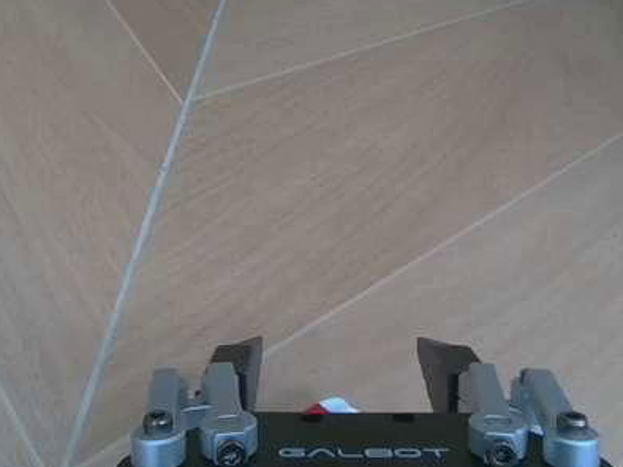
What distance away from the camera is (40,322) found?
25.4 centimetres

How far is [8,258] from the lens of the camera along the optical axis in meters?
0.263

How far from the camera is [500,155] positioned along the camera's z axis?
1.331ft

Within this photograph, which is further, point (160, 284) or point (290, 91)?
point (290, 91)

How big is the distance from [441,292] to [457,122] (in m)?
0.134

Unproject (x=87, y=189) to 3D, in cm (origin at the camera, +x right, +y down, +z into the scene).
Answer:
(-10.6, -2.1, 29.3)

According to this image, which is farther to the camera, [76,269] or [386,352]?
[386,352]

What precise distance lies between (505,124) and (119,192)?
266mm

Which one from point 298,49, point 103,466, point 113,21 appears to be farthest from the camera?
point 298,49

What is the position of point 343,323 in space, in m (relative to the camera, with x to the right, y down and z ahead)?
(0.016, 0.043, 0.301)

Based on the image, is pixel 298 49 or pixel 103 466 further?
pixel 298 49

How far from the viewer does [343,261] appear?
1.050 ft

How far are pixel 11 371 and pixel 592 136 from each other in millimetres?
406

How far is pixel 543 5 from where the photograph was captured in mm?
533

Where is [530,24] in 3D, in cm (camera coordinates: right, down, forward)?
(18.2, -17.4, 50.8)

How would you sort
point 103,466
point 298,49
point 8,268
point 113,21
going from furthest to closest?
point 298,49, point 113,21, point 8,268, point 103,466

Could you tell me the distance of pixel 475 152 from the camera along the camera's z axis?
400 mm

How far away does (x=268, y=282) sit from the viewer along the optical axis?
299mm

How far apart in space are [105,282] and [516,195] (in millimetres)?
255

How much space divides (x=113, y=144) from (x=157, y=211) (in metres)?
0.044

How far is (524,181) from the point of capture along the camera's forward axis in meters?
0.400

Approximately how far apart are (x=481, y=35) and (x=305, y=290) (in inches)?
11.14

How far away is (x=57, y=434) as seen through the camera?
9.25 inches
